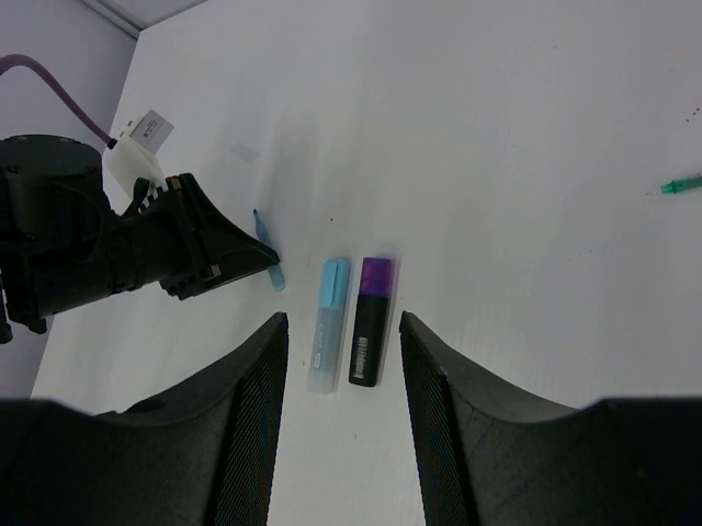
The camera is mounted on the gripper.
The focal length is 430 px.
The Euclidean distance from the gripper fingertips to the blue marker at (337,269) is 23 centimeters.
The Euclidean distance from the gripper fingertips to the cap at (376,274) is 21 centimeters.
